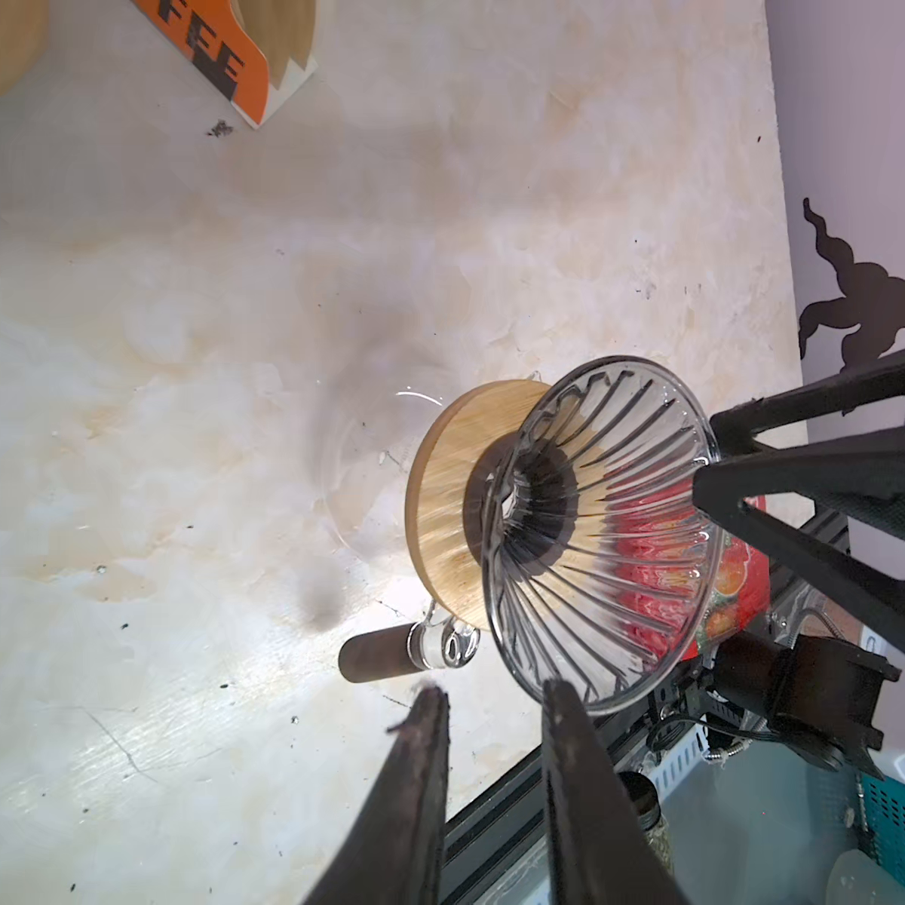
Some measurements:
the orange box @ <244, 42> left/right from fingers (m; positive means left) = 0.11
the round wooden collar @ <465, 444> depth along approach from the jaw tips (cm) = 11
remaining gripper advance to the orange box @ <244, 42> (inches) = 8
